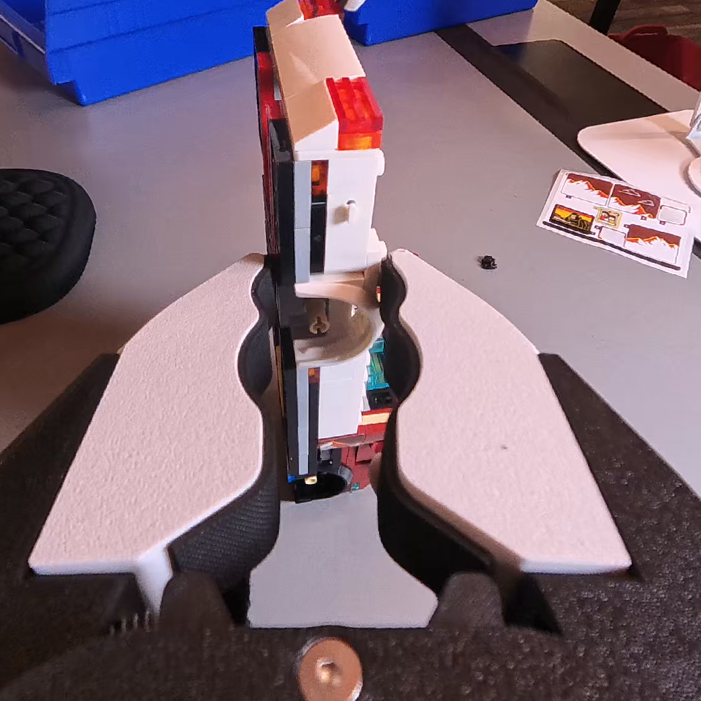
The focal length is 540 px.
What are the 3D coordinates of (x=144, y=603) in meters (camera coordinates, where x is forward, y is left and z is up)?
(0.067, 0.025, -0.029)

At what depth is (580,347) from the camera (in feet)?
1.02

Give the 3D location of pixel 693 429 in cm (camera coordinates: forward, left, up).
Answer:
(28.3, -17.0, -3.5)

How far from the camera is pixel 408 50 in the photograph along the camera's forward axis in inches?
21.18

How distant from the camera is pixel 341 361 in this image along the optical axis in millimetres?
141

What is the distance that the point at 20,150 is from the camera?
1.240 feet

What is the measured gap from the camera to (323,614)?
21.7 centimetres

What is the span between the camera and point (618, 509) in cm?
7.3

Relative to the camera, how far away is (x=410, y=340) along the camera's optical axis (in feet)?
0.32

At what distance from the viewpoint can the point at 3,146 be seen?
38.0 cm

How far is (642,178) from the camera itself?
1.357ft
